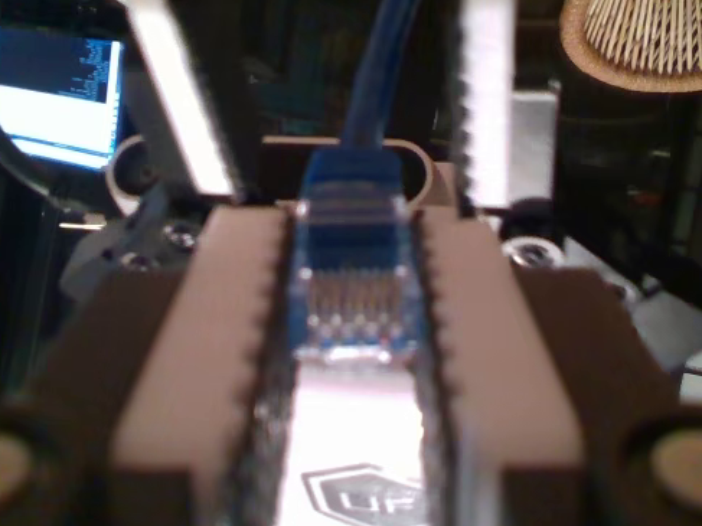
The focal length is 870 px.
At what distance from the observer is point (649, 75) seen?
1883mm

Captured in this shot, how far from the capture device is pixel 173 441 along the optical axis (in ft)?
0.263

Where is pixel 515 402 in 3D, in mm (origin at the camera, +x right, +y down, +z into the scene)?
(16, 13, 84)

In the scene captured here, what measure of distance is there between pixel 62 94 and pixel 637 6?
134.6 cm

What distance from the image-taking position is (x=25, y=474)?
73 mm

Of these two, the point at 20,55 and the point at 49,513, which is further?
the point at 20,55

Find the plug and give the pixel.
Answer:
[353,299]

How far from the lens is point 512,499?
0.240 ft

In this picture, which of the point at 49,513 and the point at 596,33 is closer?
the point at 49,513

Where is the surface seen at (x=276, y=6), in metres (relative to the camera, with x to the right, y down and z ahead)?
(-0.201, -0.689, 2.351)

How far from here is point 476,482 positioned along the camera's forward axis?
0.075 m

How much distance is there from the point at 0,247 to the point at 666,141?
1864 millimetres

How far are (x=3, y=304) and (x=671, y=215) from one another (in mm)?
1883

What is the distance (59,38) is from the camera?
2.142m

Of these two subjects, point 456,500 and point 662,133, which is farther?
point 662,133

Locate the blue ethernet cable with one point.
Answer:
(407, 5)

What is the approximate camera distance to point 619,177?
2.423m

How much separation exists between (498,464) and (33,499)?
3.9 cm

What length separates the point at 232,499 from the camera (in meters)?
0.077
